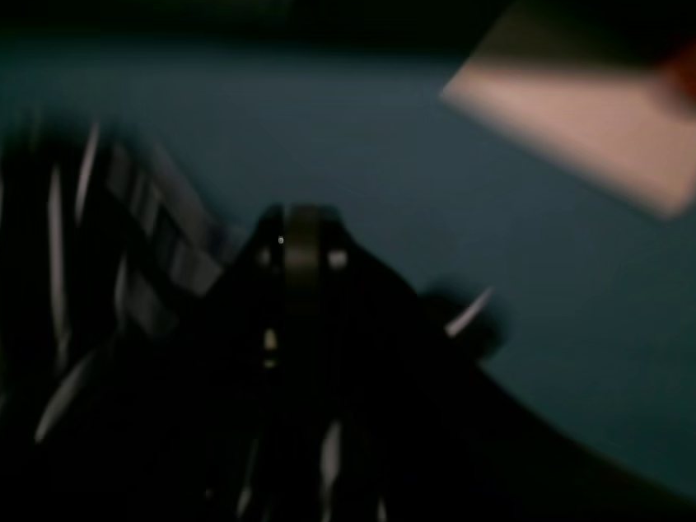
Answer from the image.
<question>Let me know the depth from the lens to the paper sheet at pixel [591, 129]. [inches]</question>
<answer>Around 10.8 inches</answer>
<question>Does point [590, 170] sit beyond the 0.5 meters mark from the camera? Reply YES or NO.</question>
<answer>NO</answer>
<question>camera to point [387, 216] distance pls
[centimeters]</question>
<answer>Around 24.8 centimeters</answer>
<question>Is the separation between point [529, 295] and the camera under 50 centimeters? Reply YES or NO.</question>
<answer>YES</answer>
